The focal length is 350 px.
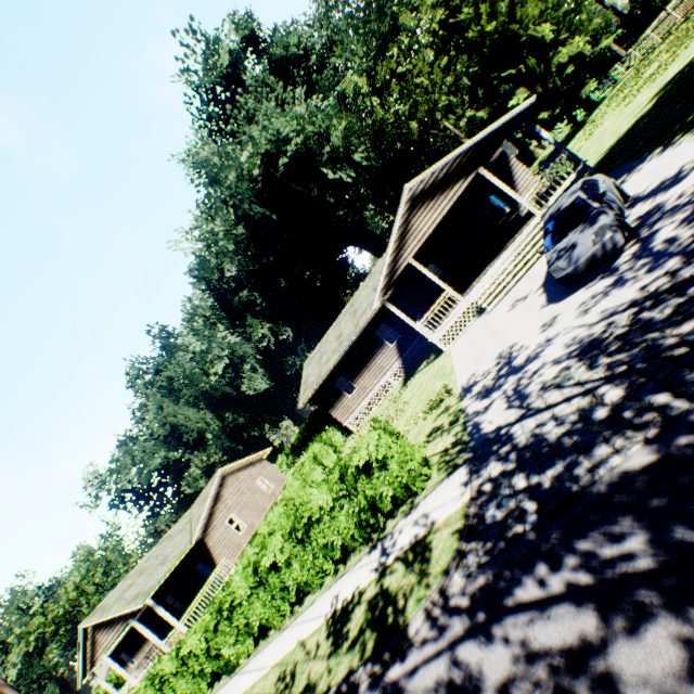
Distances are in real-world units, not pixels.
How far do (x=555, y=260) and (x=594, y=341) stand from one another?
343 centimetres

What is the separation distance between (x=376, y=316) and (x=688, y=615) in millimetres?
21186

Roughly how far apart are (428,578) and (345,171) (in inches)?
1324

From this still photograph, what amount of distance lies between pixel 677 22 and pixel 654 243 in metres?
31.5

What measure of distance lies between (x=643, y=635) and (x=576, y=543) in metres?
1.24

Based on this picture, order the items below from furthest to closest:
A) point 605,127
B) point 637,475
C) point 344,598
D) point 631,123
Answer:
point 605,127, point 631,123, point 344,598, point 637,475

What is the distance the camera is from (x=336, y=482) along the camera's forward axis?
10.0 m

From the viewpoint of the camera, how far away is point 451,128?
3453 cm

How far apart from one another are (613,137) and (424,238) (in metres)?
12.1

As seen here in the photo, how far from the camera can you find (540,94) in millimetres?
32500

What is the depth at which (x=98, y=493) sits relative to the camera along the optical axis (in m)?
74.4

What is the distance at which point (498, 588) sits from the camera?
504 cm

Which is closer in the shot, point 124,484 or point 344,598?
point 344,598

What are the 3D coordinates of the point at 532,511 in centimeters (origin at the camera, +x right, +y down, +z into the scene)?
(292, 258, 545)

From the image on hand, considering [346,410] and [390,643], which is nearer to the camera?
[390,643]

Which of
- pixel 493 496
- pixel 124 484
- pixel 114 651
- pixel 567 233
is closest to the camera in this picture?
pixel 493 496

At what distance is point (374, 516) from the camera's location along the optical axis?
10016 mm

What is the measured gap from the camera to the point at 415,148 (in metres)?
35.0

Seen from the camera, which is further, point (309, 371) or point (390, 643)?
point (309, 371)

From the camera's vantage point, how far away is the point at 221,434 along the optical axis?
6341cm

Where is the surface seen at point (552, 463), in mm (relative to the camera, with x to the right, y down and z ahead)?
(3417, 1938, 5770)

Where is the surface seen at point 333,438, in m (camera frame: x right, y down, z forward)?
(-1.02, 6.93, 26.23)

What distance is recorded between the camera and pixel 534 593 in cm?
449
